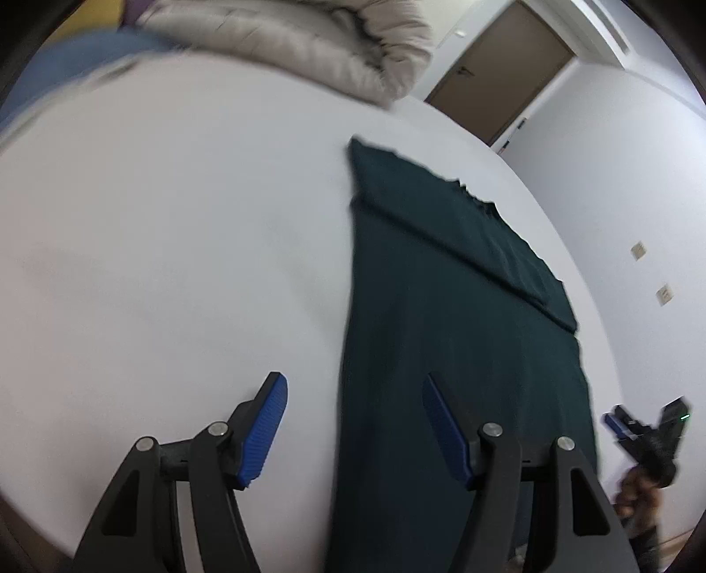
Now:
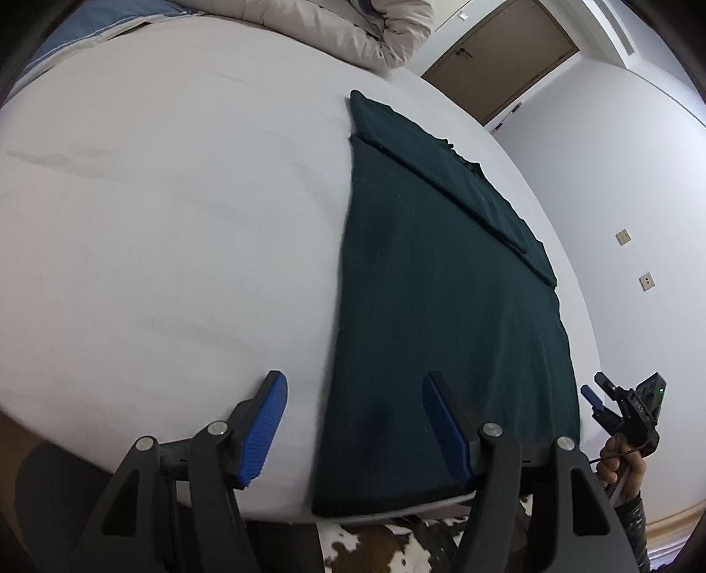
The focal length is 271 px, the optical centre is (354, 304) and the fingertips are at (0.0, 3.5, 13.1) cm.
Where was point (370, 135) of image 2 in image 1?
[374, 198]
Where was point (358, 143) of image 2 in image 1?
[360, 211]
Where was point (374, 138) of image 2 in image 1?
[378, 201]
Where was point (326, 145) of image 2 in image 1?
[323, 214]
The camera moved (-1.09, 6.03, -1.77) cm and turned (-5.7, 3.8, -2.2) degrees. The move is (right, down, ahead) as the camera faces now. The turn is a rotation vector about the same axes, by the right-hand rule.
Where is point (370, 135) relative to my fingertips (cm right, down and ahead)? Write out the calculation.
Same point in image 1: (374, 198)
Lens distortion: too large to triangulate
Estimated depth ~ 25.7 cm
Right of the camera ~ 1.8 cm
Down from the camera ~ -18.7 cm
Offset = (right, down, depth) - fingertips = (1.8, -18.7, 25.7) - (0.0, 3.5, 13.1) = (1.8, -22.2, 12.6) cm
Between the fingers? no
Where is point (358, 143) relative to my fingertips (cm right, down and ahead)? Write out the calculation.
Same point in image 1: (360, 211)
Lens distortion: too large to triangulate
Estimated depth ~ 25.0 cm
Right of the camera ~ 0.4 cm
Down from the camera ~ -17.0 cm
Offset = (right, down, depth) - fingertips = (0.4, -17.0, 25.0) - (0.0, 3.5, 13.1) = (0.4, -20.5, 11.9) cm
Between the fingers? no
